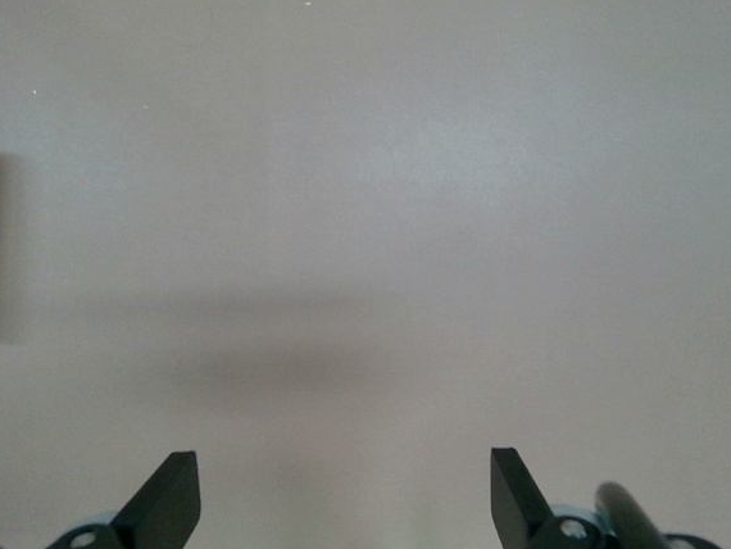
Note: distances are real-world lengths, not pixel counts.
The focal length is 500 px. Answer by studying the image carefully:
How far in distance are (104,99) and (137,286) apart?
24.4 cm

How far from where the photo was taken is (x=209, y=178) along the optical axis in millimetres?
647

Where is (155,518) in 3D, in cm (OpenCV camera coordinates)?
(-5.1, 6.0, 12.1)

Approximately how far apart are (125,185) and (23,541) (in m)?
0.534

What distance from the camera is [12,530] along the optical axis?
0.715 m

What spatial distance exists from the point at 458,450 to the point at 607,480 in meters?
0.213

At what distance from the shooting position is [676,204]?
62.9cm

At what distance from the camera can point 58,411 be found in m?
0.692

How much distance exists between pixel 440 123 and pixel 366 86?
0.105 m

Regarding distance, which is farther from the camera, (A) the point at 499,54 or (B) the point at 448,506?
(B) the point at 448,506

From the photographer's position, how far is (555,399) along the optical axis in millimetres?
666

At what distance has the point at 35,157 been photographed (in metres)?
0.650

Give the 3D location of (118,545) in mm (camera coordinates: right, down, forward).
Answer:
(-52, 57, 104)

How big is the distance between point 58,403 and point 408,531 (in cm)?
52.1

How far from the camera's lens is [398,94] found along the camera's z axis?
0.625 meters

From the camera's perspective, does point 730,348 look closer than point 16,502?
Yes

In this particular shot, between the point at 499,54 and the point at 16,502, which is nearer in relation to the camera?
the point at 499,54

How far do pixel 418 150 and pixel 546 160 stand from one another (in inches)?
6.49

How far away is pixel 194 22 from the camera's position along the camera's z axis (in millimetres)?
623

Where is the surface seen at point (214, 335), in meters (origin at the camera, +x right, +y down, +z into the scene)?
(-0.202, 0.082, 0.672)

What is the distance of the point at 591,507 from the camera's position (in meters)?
0.683
